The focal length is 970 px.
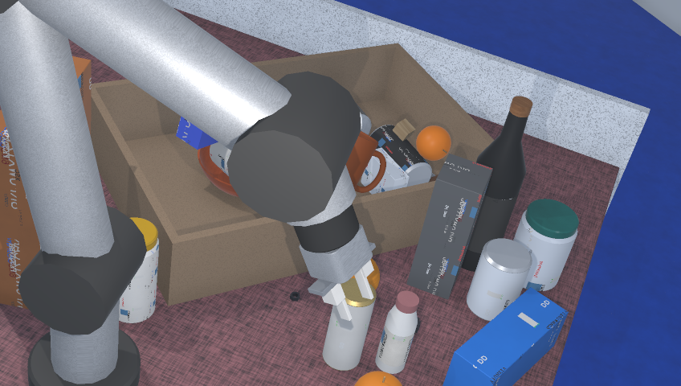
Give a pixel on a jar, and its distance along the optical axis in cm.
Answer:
(547, 240), 147.1 cm

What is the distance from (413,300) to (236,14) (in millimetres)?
926

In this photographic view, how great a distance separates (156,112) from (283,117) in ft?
2.58

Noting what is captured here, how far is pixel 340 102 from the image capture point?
97.3 cm

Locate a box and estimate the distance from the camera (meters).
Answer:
(508, 343), 1.336 meters

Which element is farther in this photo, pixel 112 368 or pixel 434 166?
pixel 434 166

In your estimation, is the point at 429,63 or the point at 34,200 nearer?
the point at 34,200

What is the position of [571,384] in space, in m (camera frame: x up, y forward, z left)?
(-0.462, 2.350, -0.557)

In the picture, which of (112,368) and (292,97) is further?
(112,368)

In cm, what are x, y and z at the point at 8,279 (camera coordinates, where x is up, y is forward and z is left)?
(-11.6, 131.0, 44.7)

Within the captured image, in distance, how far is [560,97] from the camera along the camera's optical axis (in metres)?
1.82

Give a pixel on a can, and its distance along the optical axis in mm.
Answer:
[347, 333], 1296 mm

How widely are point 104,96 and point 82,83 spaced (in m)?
0.29

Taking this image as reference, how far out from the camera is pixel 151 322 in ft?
4.46

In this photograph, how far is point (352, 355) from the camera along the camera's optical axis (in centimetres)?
132.5

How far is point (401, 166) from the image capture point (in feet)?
5.40

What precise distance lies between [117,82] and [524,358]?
0.78 m

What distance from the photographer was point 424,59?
74.53 inches

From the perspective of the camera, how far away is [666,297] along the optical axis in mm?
2662

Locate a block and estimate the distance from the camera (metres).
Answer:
(404, 129), 1.672 metres

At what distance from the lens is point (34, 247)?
126.8 centimetres
